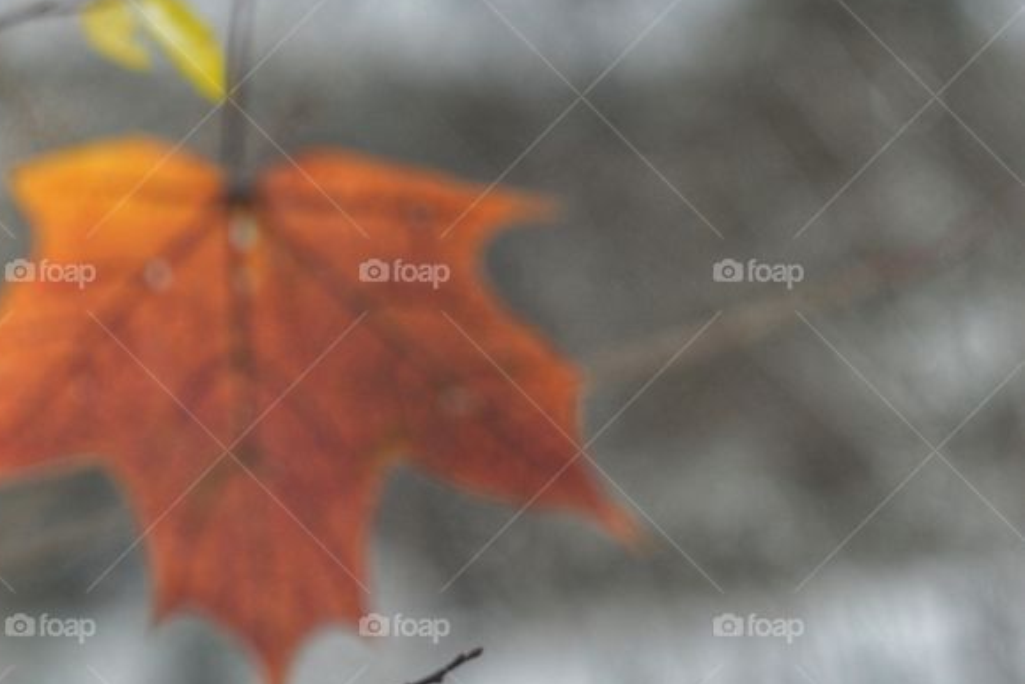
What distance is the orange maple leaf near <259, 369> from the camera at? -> 19.1 in.
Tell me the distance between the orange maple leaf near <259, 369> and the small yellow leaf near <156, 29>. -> 3.1 in.
